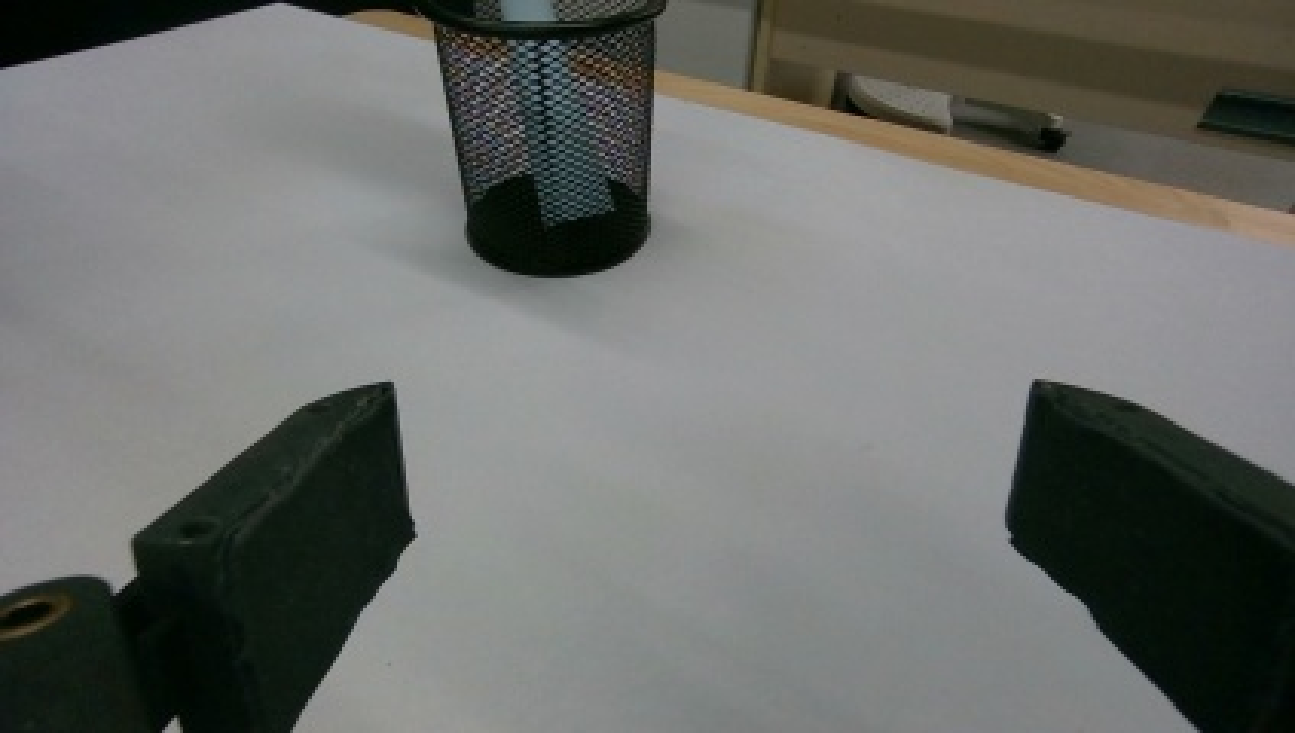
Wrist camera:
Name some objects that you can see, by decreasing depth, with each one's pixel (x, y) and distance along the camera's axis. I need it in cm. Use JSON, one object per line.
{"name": "light blue marker", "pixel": [569, 178], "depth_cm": 25.0}
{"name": "black mesh pen holder", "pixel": [548, 102], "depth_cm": 22.9}

